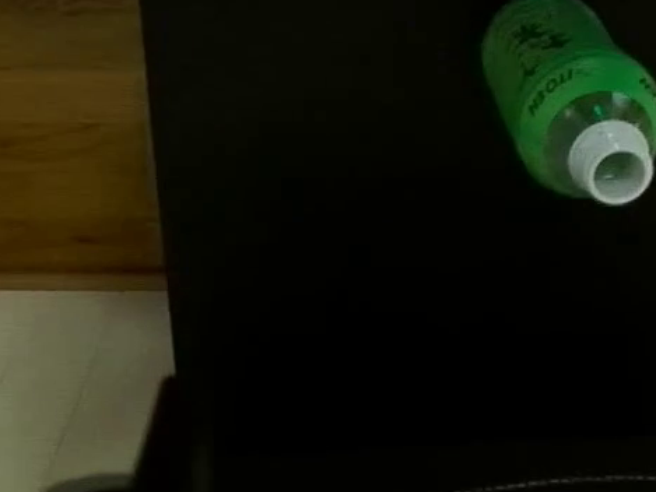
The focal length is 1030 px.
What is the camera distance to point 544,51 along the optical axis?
492mm

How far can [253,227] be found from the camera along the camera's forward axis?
25.84 inches

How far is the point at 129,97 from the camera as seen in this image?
1.086 m

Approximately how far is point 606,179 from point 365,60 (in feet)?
0.718

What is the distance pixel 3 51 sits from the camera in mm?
1070

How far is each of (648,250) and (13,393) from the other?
0.606 metres

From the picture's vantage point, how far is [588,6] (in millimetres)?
561

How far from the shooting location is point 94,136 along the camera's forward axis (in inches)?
43.48

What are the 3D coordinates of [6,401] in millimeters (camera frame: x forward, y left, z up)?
(950, 304, -147)

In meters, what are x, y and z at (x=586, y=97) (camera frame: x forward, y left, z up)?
(0.442, -0.109, 0.062)

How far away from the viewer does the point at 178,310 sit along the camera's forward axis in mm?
686

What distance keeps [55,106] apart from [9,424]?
357mm

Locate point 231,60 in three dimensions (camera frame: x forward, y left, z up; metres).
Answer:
(0.610, 0.057, 0.109)

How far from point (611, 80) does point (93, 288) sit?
83.8cm

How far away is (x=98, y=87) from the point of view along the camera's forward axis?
1083 mm

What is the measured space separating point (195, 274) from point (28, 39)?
0.508m

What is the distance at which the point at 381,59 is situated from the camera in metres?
0.608

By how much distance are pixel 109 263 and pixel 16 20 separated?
284 mm
